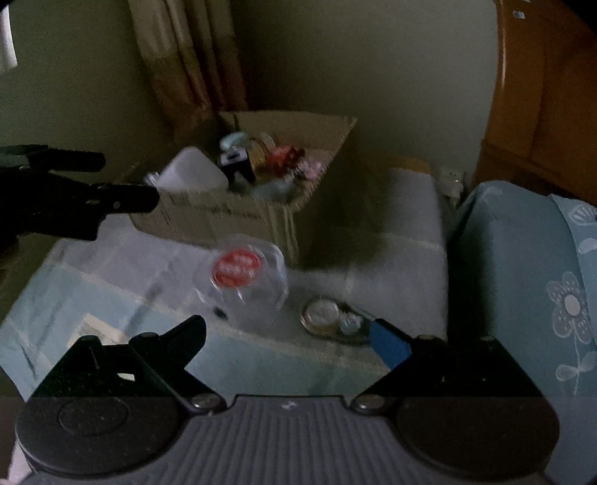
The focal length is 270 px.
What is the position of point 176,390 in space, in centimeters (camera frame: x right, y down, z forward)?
(-2.8, 3.4, 6.0)

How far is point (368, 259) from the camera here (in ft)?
0.91

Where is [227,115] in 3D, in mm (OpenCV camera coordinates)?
(-108, -246, 437)

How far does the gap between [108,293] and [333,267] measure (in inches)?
10.16

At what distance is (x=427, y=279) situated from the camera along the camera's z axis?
25.5cm

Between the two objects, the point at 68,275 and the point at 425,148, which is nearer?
the point at 68,275

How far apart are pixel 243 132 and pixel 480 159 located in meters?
0.59

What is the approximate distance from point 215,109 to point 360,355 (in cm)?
70.4

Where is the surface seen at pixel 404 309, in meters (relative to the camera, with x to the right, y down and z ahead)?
(0.105, 0.049, 0.235)

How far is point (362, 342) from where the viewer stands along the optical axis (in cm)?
21.8

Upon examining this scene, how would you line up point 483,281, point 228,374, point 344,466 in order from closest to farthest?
point 344,466 → point 228,374 → point 483,281

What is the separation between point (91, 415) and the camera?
0.04 meters

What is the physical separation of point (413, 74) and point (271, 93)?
0.47m

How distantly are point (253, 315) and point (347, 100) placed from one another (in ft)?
2.53

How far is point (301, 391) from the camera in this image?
0.20m

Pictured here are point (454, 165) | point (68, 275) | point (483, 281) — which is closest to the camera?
point (68, 275)

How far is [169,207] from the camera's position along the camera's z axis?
27.9cm

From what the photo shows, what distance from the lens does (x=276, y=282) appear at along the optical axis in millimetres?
243

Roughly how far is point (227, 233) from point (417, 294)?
19.6 cm

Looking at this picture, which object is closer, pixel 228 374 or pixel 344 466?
pixel 344 466

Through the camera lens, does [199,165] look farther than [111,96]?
No

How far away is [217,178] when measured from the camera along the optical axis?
10.71 inches

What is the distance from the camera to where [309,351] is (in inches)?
8.61
